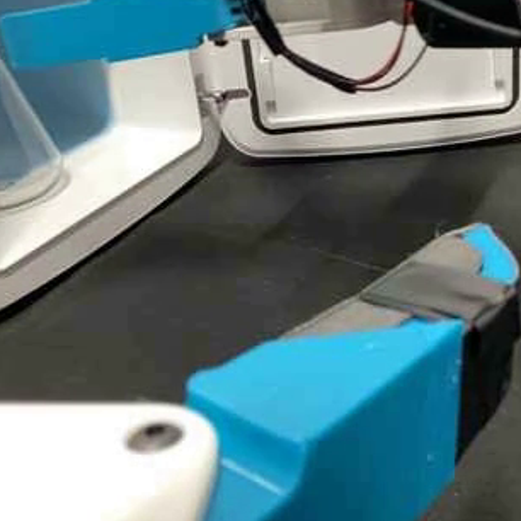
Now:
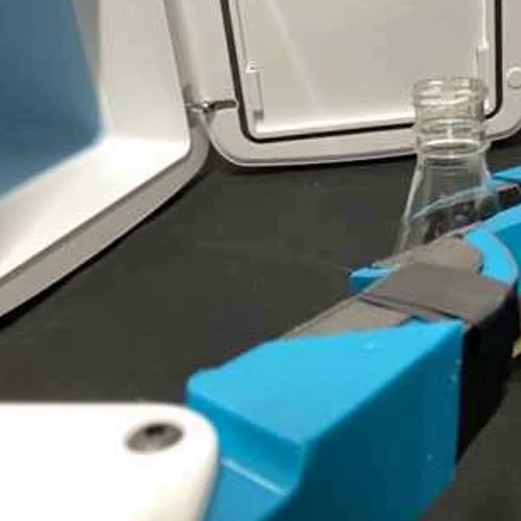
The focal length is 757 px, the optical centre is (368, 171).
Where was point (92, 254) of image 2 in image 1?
[102, 244]
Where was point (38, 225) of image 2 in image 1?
[48, 214]
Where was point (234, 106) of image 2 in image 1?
[246, 96]
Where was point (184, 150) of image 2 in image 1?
[196, 140]
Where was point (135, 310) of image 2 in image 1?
[145, 301]
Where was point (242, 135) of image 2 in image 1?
[254, 125]
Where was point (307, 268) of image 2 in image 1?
[320, 261]
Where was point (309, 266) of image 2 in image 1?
[321, 259]
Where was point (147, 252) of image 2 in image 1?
[157, 243]
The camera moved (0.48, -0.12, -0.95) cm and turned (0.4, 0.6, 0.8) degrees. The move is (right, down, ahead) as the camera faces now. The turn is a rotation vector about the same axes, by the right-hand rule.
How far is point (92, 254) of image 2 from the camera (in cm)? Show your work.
In image 1: (102, 244)
Lens distortion: small
Corrected for the turn = (102, 244) rotated by (-0.4, -0.6, -0.8) degrees = (94, 253)
Parallax in x = 94 − 92 = 2 px, too small to triangulate
Estimated depth ≈ 51.8 cm
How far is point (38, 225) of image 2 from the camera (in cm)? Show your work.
In image 1: (48, 214)
Lens distortion: small
Corrected for the turn = (48, 214) rotated by (-0.4, -0.6, -0.8) degrees = (39, 224)
Parallax in x = 39 − 38 = 1 px, too small to triangulate
Estimated depth ≈ 51.0 cm
